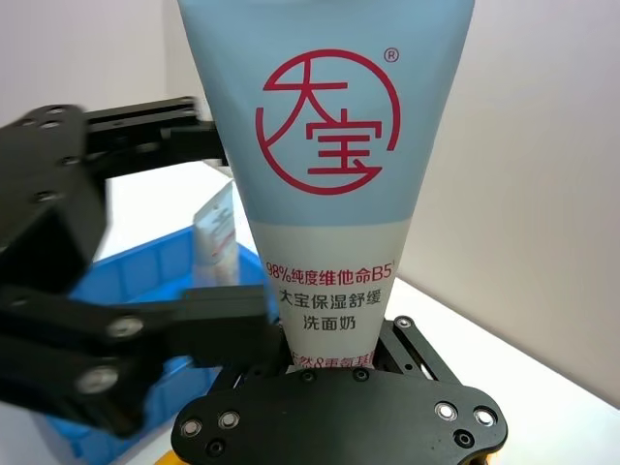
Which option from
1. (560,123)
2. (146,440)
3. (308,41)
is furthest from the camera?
(560,123)

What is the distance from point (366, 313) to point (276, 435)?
4.3 centimetres

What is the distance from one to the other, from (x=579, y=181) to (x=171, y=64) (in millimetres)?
695

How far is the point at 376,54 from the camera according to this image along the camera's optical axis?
0.259 feet

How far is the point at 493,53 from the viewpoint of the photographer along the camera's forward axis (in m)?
0.374

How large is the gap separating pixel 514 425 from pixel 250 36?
444 millimetres

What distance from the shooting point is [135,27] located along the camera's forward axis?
665 mm

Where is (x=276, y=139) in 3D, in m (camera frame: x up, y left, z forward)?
(0.022, 0.008, 0.089)

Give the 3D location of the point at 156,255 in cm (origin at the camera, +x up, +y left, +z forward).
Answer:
(-2.6, 17.5, 42.8)

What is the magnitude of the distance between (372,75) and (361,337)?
81 mm

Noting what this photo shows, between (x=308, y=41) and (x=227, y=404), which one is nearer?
(x=308, y=41)

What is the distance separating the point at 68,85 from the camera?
64.8cm

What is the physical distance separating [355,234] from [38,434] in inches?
14.50

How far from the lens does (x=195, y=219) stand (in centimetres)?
32.2

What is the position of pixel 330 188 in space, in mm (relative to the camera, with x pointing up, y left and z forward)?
(11, -5, 94)

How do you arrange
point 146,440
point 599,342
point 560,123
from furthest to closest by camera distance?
point 599,342
point 560,123
point 146,440

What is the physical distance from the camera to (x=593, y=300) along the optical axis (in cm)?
39.9

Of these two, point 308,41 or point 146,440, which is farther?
point 146,440

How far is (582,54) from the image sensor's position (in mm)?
330

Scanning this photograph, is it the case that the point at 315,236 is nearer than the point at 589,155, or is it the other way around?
the point at 315,236

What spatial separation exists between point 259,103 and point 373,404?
8.8cm

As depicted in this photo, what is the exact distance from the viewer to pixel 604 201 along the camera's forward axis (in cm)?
35.8

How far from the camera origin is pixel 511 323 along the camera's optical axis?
1.559 feet
